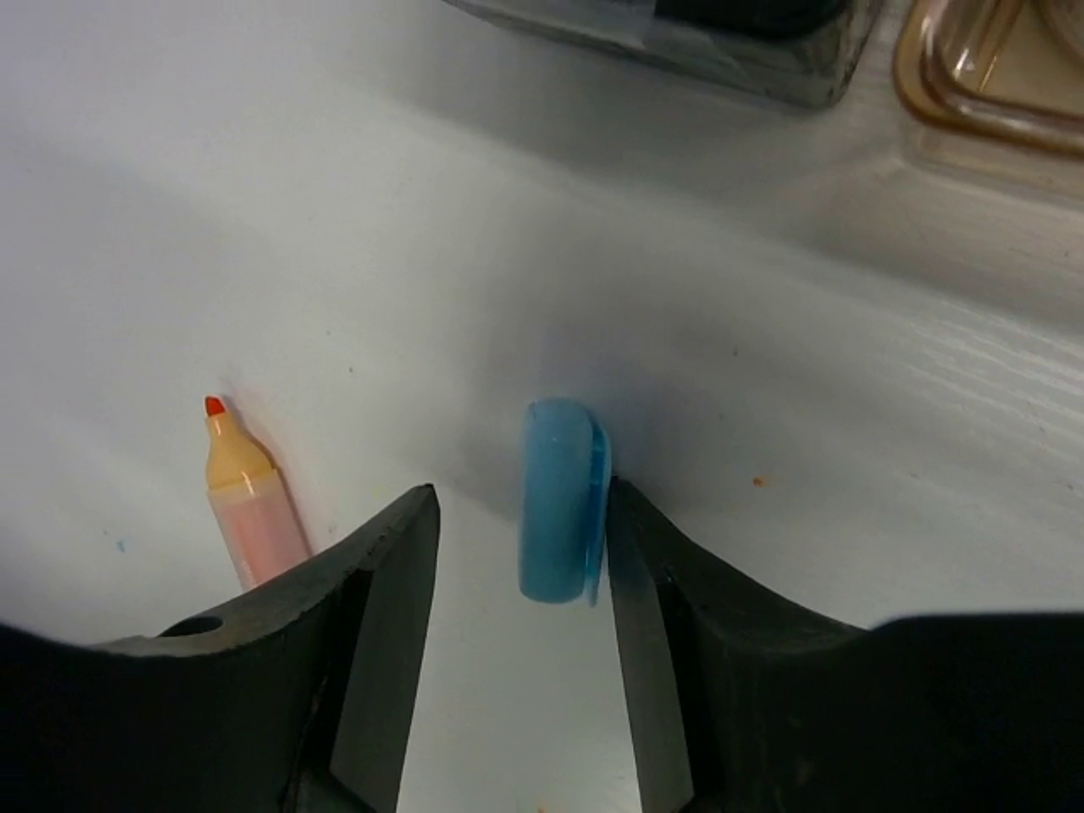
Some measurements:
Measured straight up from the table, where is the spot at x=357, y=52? 0.0 inches
